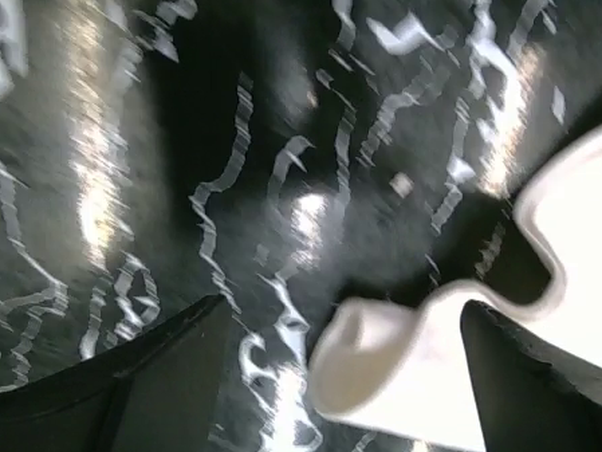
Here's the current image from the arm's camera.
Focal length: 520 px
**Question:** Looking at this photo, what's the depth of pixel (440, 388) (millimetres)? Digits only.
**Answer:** 192

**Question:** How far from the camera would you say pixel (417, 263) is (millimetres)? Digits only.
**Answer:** 190

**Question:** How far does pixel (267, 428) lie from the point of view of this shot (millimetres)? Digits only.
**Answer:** 218

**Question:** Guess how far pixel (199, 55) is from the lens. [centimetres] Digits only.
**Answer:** 14.9

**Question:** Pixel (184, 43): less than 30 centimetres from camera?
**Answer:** yes

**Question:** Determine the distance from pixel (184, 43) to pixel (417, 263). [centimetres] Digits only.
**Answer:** 10.7

